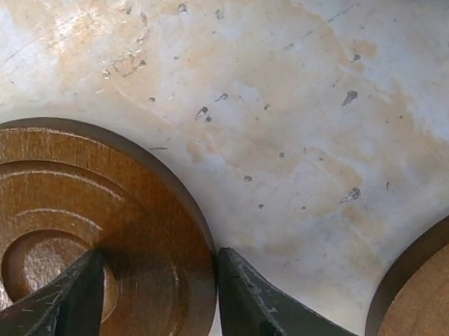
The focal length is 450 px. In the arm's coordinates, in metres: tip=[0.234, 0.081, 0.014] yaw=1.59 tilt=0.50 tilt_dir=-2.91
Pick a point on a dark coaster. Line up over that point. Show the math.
Dark coaster: at (2, 227)
Spot straight below the gripper: (160, 260)
Gap right in the image ≈ -0.053 m
Gap up in the image ≈ 0.010 m
Image right, in the arm's axes = (cos(yaw), sin(yaw)) = (cos(1.59), sin(1.59)) = (-0.019, 1.000)
Image up, in the arm's axes = (-sin(yaw), cos(yaw)) = (-1.000, -0.019)
Move = gap right · image right + gap up · image up = -0.053 · (-0.019, 1.000) + 0.010 · (-1.000, -0.019) = (-0.009, -0.053) m
New position = tip + move = (0.234, 0.081) + (-0.009, -0.053) = (0.225, 0.028) m
Length of the move = √((-0.009)² + (-0.053)²) = 0.054 m
Lined up before the move (within 0.02 m)? 0.054 ≥ 0.02, so no
